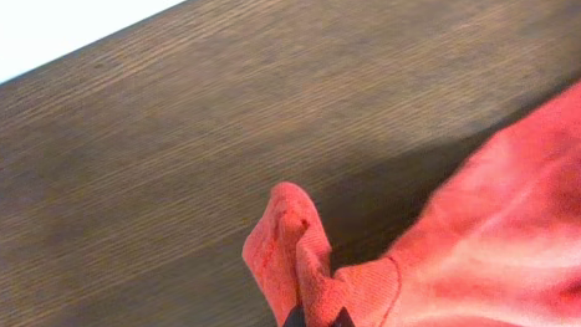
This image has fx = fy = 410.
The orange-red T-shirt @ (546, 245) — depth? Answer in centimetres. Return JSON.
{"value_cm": 22.1}
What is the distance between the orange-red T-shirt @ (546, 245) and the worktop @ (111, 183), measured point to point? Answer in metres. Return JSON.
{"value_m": 0.266}
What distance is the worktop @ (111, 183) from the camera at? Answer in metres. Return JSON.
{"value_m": 0.261}
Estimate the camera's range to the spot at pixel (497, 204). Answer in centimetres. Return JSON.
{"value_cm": 23.0}
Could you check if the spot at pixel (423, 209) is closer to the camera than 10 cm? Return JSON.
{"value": false}
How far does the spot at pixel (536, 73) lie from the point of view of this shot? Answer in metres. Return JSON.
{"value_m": 0.248}
